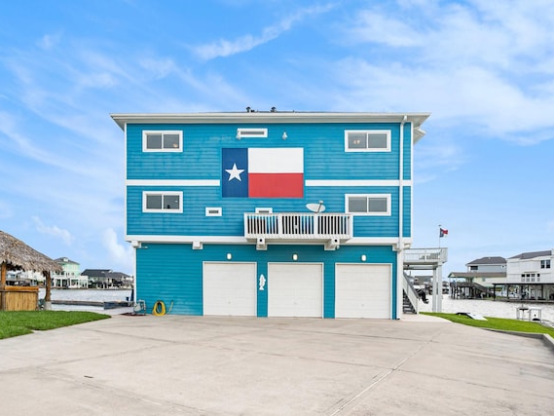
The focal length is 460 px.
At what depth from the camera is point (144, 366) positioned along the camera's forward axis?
8194 mm

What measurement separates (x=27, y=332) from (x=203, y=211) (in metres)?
8.92

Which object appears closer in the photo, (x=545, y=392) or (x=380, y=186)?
(x=545, y=392)

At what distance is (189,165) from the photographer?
1986 centimetres

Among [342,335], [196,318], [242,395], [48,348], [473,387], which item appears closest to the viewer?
[242,395]

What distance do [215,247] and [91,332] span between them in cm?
761

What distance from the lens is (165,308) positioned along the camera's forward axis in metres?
19.4

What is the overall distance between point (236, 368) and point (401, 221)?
1274 centimetres

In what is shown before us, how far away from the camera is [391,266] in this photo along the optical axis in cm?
1957

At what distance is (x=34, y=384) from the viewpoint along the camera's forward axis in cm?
665

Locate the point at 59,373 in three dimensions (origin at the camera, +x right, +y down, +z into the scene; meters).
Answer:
(-3.48, 2.65, 7.37)

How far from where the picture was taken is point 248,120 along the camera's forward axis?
1976 centimetres

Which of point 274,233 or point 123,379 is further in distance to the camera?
point 274,233

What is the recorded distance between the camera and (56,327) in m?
13.4

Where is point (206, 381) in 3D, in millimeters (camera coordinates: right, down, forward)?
(-1095, 2704, 7220)

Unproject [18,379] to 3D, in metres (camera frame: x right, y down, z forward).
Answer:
(-3.89, 2.58, 6.92)

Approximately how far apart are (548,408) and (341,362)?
359cm

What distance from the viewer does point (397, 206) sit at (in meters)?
19.5

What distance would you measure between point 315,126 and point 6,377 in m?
15.4

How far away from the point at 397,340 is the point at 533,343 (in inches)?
175

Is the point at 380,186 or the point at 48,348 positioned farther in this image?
the point at 380,186

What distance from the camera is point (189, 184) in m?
19.8

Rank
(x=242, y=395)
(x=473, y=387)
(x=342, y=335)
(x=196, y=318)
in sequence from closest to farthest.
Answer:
(x=242, y=395), (x=473, y=387), (x=342, y=335), (x=196, y=318)
